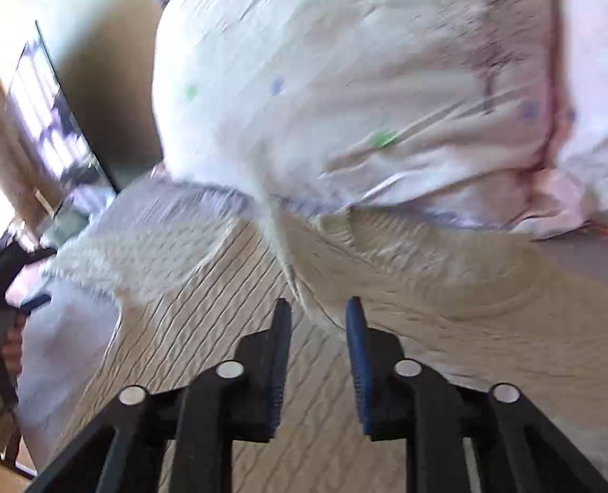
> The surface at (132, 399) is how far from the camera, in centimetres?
The camera is 6.5 cm from the surface at (132, 399).
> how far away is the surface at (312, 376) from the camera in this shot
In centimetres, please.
The depth is 20.5 cm.
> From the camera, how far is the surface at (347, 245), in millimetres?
The depth is 282 mm.
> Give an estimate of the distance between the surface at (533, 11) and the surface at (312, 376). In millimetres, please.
It's about 330 mm.
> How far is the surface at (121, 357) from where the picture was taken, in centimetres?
About 25.5 cm.
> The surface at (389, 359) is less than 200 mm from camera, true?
Yes
